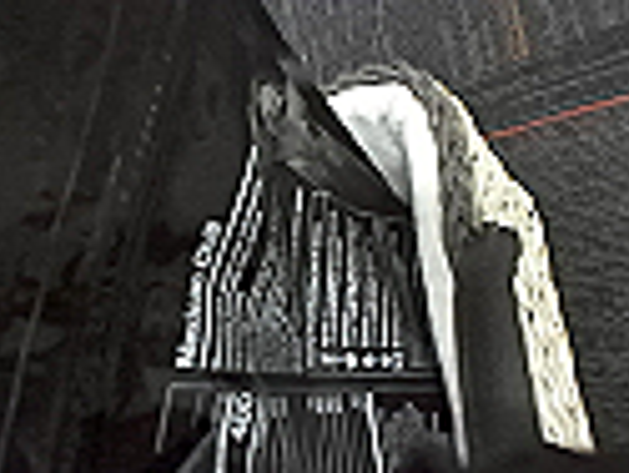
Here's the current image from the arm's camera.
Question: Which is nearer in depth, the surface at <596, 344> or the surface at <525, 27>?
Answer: the surface at <596, 344>

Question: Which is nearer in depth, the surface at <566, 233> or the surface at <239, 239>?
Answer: the surface at <239, 239>

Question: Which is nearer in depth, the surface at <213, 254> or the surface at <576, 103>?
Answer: the surface at <213, 254>

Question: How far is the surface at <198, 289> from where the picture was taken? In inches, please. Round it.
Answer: Estimated at 5 inches.

